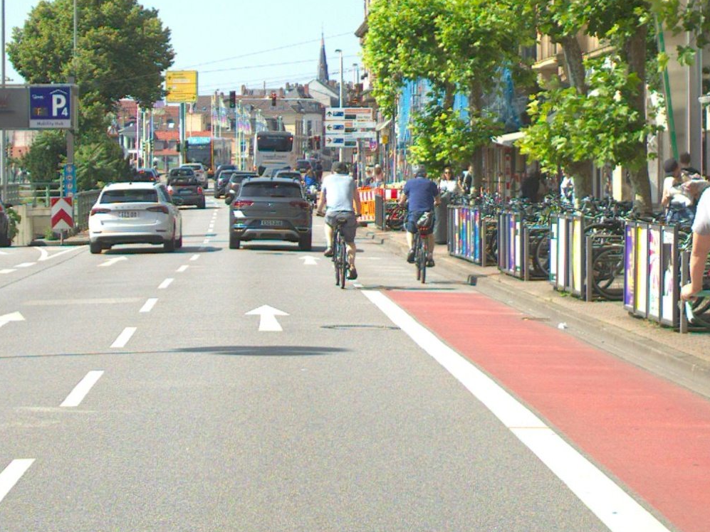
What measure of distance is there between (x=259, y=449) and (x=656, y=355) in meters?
8.77

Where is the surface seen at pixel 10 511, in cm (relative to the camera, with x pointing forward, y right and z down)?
(1121, -158, 112)

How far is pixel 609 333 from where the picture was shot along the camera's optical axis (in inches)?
977

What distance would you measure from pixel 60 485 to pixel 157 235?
37.5 meters

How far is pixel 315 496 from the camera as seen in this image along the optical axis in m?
11.7

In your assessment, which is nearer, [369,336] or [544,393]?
[544,393]

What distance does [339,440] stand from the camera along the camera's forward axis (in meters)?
14.3

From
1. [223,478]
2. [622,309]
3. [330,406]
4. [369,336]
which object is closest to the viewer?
[223,478]

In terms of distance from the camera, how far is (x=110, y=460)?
13.2 metres

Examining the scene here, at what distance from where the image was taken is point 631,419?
15913 millimetres

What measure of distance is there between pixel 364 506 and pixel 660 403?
6200 millimetres

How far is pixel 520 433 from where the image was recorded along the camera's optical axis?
49.3 ft

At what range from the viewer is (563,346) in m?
22.8

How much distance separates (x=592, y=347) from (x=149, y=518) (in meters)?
12.6

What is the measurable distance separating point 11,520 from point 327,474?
2.16 metres

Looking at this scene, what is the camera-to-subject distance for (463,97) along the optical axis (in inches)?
2565

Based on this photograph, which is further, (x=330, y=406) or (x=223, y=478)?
(x=330, y=406)

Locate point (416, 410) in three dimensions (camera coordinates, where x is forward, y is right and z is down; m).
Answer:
(16.23, 0.41, 0.95)

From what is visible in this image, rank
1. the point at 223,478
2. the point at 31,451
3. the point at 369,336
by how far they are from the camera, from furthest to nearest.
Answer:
the point at 369,336, the point at 31,451, the point at 223,478

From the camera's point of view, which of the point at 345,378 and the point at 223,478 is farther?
the point at 345,378

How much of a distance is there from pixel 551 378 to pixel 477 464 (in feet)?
20.1

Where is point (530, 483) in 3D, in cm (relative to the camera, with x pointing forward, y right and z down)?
(1241, 89, 110)

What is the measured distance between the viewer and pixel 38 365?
20.4 meters
